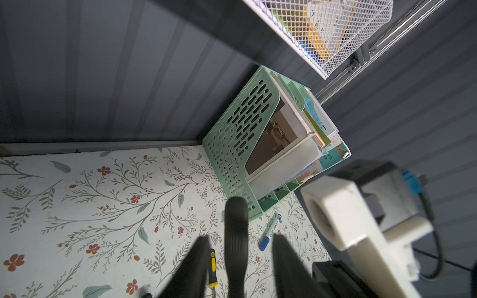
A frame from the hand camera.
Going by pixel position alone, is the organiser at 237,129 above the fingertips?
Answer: Yes.
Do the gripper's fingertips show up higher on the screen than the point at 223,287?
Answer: Yes.
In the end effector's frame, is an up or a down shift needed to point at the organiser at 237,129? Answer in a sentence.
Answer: Shift down.
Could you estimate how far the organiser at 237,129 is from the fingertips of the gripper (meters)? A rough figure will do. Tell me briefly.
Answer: approx 0.34 m
